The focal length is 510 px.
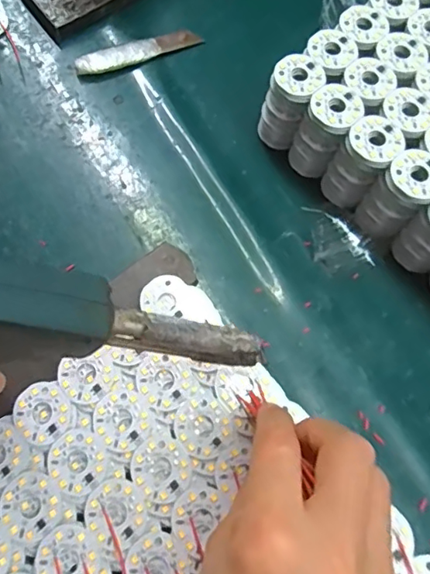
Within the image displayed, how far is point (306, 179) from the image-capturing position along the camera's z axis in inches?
15.15

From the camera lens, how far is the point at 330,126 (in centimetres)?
32.2

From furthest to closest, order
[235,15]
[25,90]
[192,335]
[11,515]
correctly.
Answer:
[235,15] > [25,90] > [11,515] > [192,335]

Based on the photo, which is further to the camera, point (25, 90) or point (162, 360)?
point (25, 90)

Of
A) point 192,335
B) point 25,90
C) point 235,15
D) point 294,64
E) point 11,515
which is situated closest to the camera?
point 192,335

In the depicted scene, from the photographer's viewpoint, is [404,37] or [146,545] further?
[404,37]

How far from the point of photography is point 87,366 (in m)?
0.294

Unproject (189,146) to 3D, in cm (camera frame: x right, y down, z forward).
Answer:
(-2.0, -10.7, 37.4)

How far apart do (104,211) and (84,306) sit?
0.179 meters

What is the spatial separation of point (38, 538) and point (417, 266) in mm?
276

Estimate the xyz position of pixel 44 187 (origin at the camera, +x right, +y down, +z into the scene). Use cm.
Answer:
(-12.4, -7.3, 35.1)

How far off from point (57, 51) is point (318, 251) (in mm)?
256

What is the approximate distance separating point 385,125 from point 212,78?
0.461 ft

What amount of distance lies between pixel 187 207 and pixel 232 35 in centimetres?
16.4

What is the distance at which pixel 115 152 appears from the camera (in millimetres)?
365

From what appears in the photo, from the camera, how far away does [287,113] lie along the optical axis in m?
0.348

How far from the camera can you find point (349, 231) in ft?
1.151

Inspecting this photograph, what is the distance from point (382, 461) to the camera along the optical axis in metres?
0.344

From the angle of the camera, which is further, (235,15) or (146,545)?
(235,15)

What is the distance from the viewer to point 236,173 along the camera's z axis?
37.3 centimetres

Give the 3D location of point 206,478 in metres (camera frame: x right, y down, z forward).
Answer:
(-0.008, 0.095, 0.291)

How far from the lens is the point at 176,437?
0.962ft

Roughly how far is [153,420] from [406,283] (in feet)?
0.630
